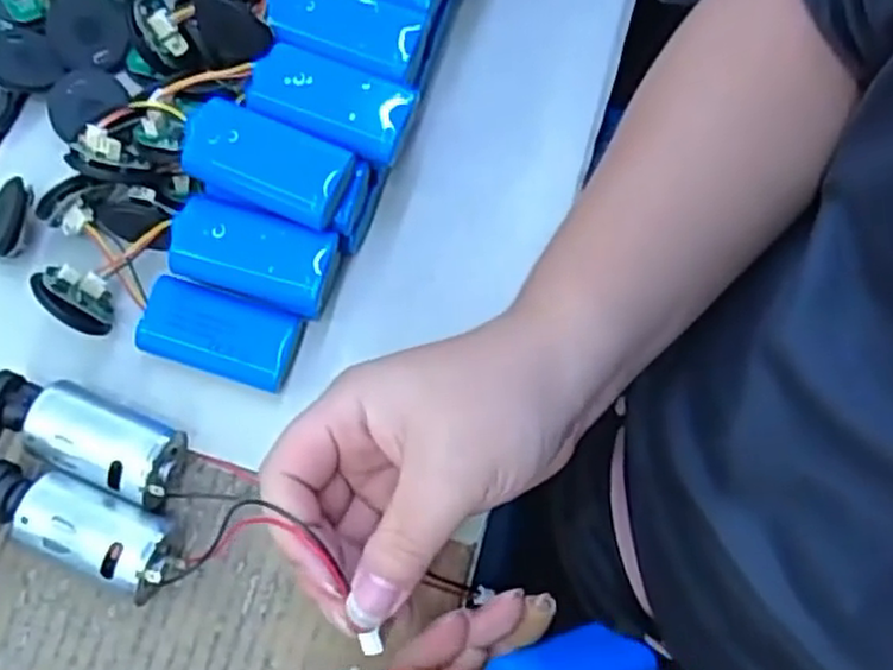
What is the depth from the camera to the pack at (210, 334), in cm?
37.9
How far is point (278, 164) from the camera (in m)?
0.353
